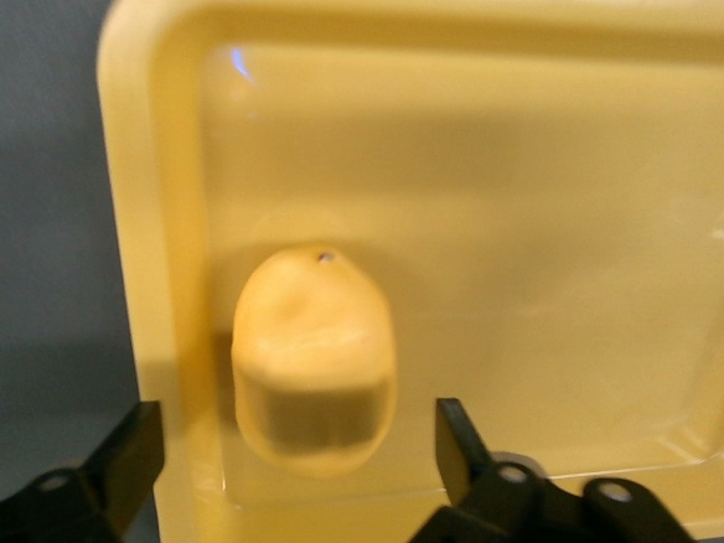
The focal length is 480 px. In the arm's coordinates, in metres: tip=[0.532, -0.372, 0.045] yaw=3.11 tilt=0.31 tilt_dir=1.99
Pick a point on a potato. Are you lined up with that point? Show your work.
Potato: pixel (315, 358)
Spot straight below the gripper: (299, 417)
Error right in the image ≈ 0.007 m
Error up in the image ≈ 0.023 m
Image right, in the arm's axes = (cos(yaw), sin(yaw)) = (cos(3.11), sin(3.11)) = (-1.000, 0.032)
Image up, in the arm's axes = (-sin(yaw), cos(yaw)) = (-0.032, -1.000)
Move = error right × image right + error up × image up = 0.007 × (-1.000, 0.032) + 0.023 × (-0.032, -1.000) = (-0.008, -0.023) m
Target = tip + move = (0.532, -0.372) + (-0.008, -0.023) = (0.524, -0.395) m
Distance to move = √((-0.008)² + (-0.023)²) = 0.024 m
Lined up (within 0.02 m)? 0.024 ≥ 0.02, so no
